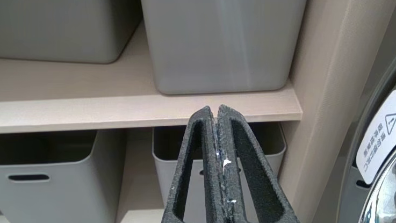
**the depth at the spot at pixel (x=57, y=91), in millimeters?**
626

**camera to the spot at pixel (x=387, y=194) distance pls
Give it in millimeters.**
315

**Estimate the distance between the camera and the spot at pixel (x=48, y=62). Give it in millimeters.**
698

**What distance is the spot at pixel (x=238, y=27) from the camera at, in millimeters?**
514

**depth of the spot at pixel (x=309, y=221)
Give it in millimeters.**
674

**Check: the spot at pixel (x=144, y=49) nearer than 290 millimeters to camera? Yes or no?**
no

